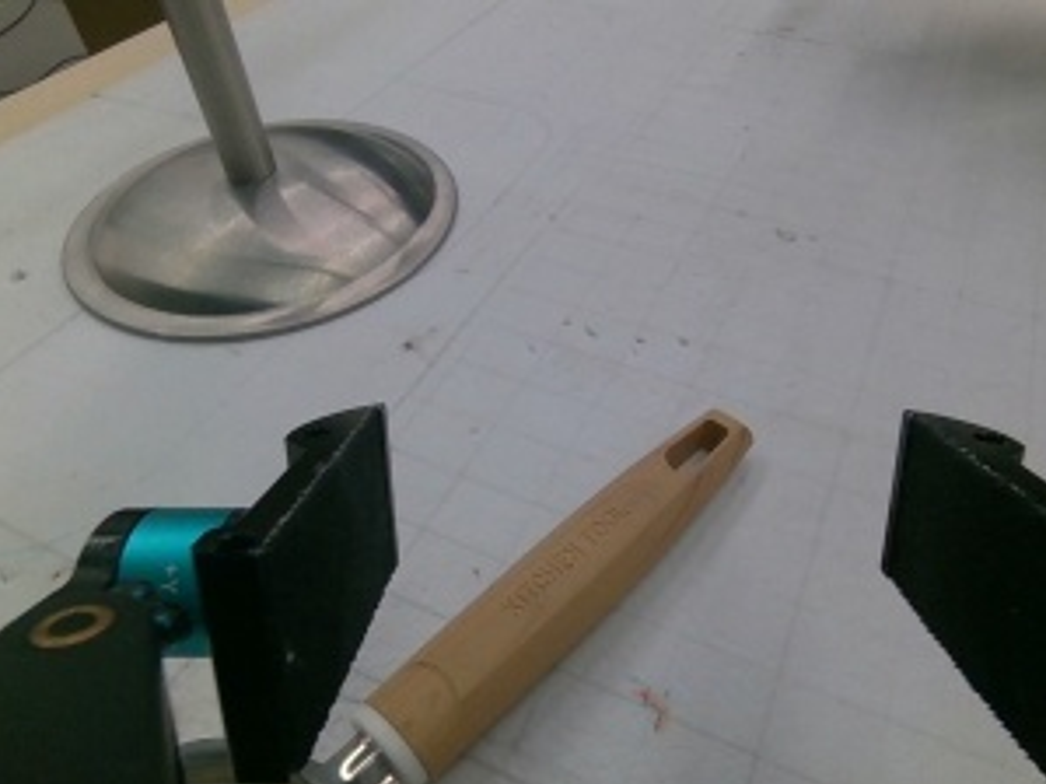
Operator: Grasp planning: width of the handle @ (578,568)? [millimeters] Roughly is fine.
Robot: Roughly 21 mm.
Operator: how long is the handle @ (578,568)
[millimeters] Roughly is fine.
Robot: Best guess, 126 mm.
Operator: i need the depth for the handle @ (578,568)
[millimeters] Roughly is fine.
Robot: About 171 mm from the camera.
